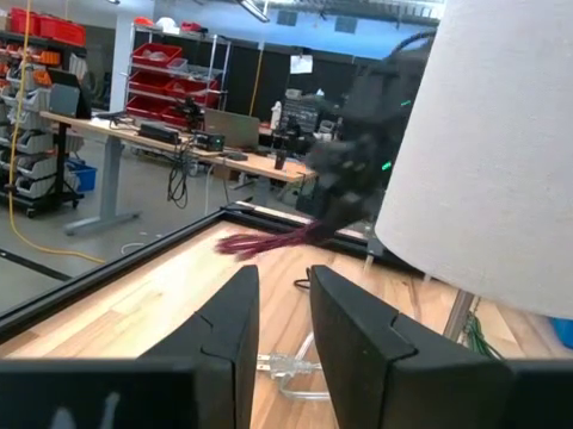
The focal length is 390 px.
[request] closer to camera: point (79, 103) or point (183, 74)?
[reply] point (79, 103)
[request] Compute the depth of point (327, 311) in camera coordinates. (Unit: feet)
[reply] roughly 0.3ft
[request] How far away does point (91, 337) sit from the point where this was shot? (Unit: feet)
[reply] roughly 1.3ft
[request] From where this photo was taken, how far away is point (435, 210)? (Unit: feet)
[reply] roughly 0.8ft
